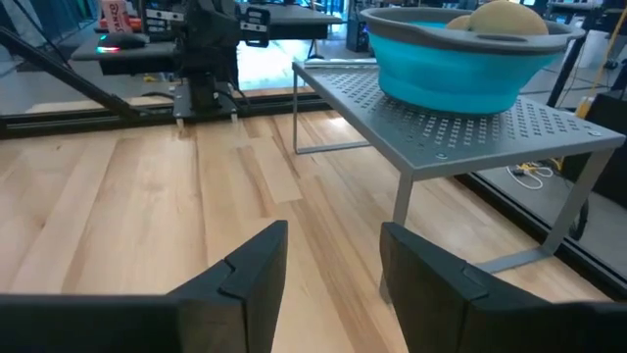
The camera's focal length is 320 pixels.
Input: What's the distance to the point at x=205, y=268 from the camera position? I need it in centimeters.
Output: Approximately 34.0 cm.
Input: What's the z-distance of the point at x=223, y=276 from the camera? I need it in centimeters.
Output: It's about 6.7 cm away.
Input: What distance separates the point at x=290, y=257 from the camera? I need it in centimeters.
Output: 35.7 cm from the camera.
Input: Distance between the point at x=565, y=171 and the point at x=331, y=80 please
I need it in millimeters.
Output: Straight line: 2341 mm.
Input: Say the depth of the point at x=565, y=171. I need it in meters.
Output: It's roughly 2.062 m from the lens.
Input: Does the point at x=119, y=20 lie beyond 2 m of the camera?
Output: No
